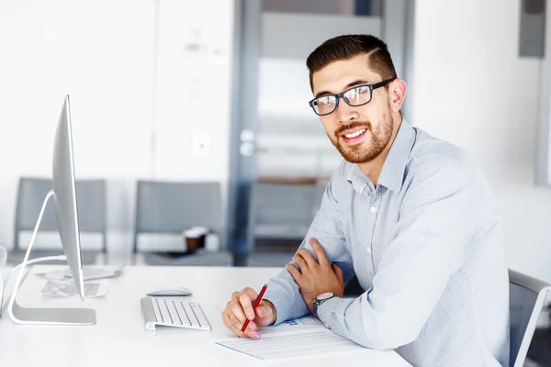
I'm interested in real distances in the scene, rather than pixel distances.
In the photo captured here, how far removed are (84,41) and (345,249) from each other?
3010 mm

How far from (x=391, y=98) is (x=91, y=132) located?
302 centimetres

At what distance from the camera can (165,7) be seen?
4285 millimetres

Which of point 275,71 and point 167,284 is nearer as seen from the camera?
point 167,284

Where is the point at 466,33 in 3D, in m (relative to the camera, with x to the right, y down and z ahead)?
(1.38, -1.08, 4.55)

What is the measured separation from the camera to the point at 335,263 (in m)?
1.86

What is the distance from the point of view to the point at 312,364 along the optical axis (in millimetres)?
1229

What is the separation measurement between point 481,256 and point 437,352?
0.82 feet

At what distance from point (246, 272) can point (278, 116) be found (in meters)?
2.49

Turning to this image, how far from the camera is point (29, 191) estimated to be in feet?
13.4

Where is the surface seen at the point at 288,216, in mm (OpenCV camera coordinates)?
(96, 234, 4527)

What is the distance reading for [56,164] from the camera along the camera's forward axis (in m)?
1.47

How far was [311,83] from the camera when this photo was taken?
5.76 ft

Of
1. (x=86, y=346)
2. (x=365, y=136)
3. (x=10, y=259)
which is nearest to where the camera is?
(x=86, y=346)

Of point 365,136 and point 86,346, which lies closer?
point 86,346

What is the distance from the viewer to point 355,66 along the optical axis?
5.38 feet

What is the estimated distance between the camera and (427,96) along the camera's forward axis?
454cm

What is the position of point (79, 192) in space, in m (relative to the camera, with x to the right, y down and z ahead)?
(-1.28, 0.06, 4.12)

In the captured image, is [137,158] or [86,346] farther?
[137,158]

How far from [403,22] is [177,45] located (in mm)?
1628

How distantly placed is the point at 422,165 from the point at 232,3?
10.3 ft

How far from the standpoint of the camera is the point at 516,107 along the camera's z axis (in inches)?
182

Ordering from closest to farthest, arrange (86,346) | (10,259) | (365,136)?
(86,346) < (365,136) < (10,259)
